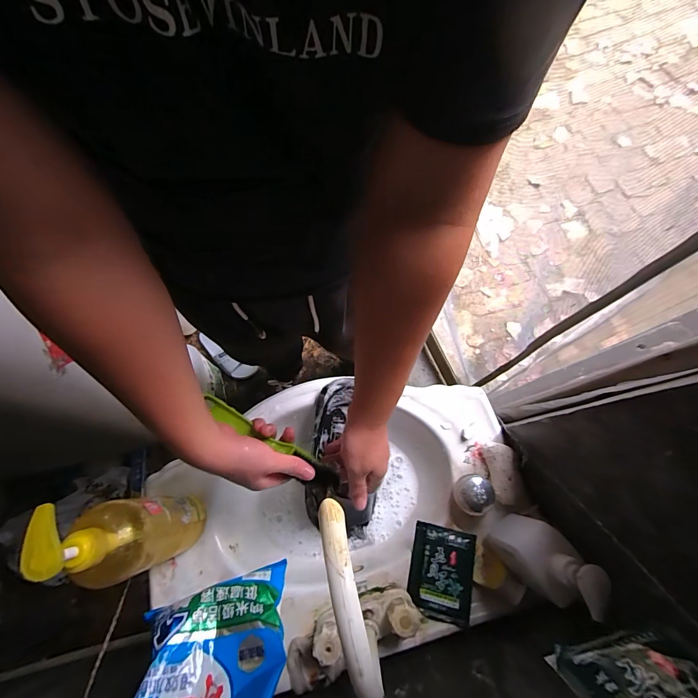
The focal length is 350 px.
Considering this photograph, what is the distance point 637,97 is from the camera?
1757 mm

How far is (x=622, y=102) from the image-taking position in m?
1.79

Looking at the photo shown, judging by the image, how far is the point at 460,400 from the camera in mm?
625

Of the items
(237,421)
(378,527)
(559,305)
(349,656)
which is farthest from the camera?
(559,305)

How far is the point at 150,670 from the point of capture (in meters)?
0.39

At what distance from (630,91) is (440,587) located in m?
2.49

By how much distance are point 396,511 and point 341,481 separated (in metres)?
0.17

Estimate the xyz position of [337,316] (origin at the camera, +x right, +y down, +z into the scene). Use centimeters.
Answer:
(-1.8, -4.9, 53.4)

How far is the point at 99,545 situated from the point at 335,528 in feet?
0.74

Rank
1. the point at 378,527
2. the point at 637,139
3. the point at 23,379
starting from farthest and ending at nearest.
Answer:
the point at 637,139, the point at 23,379, the point at 378,527

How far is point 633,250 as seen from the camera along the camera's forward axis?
1497 millimetres

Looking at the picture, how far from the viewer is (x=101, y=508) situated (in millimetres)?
386

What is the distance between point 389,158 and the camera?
274 mm

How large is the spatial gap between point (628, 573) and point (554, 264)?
145.0cm

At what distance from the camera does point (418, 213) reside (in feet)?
0.92

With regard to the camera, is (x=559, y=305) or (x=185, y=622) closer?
(x=185, y=622)

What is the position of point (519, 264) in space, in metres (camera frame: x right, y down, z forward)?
(0.793, -0.395, 1.638)

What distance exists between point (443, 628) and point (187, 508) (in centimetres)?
39.3

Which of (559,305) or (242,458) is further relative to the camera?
(559,305)

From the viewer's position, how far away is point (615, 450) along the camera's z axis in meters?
0.38

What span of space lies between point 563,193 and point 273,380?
5.292 ft

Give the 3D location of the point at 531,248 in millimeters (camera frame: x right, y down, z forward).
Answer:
(849, -468, 1642)
